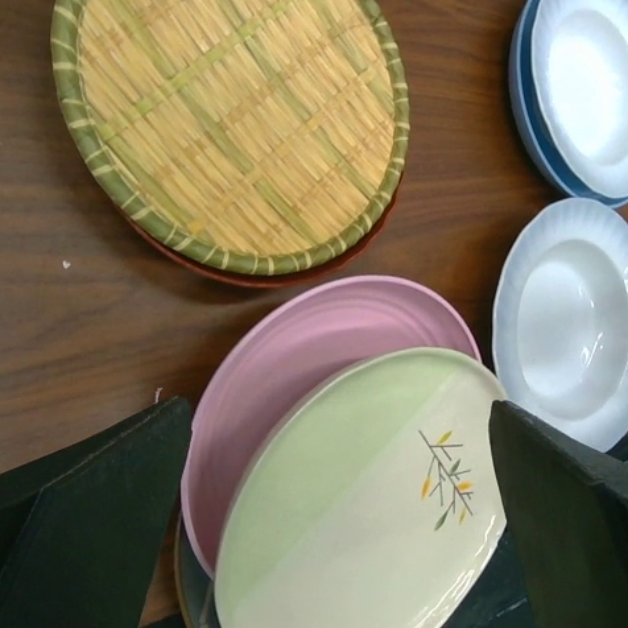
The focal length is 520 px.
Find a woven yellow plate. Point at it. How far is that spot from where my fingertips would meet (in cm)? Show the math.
Where the fingertips would meet: pixel (338, 406), depth ≈ 14.8 cm
Woven yellow plate: pixel (243, 124), depth ≈ 26.0 cm
Forward = object depth − fingertip depth = 26.0 − 14.8 = 11.2 cm
Right of the fingertips ≈ -5.5 cm
Down from the fingertips ≈ -12.4 cm
Distance = √(forward² + right² + down²) = √(11.2² + (-5.5)² + (-12.4)²) = 17.6 cm
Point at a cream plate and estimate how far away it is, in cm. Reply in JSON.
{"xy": [598, 60], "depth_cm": 44.0}
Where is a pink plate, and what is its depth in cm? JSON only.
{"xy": [346, 322], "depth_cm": 29.2}
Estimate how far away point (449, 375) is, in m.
0.30
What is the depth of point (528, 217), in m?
0.43
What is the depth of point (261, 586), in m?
0.26
